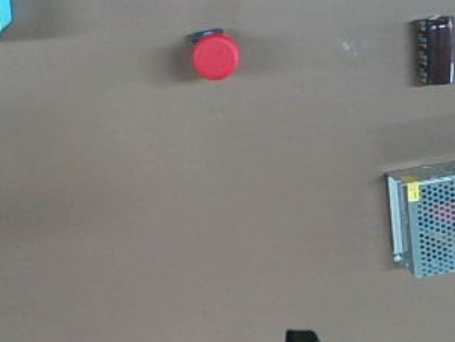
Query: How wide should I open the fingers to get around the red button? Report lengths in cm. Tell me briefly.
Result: Probably around 3.7 cm.
